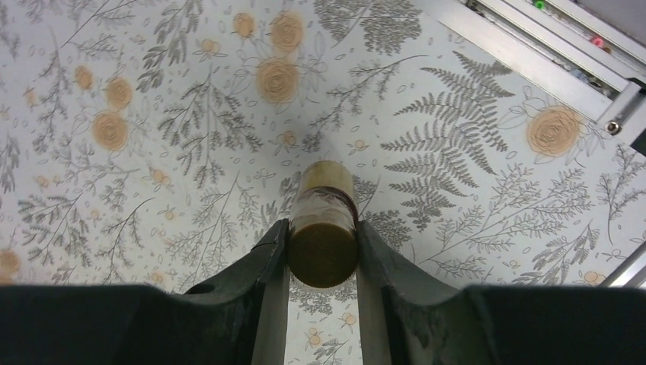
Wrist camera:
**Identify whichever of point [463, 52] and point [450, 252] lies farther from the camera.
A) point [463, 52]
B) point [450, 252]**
B

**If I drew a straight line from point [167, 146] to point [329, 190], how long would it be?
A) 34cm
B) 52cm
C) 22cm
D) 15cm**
C

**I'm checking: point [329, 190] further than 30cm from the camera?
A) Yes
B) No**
B

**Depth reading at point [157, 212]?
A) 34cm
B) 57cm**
A

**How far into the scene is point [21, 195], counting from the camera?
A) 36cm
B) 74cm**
A

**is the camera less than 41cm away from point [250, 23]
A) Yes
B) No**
A

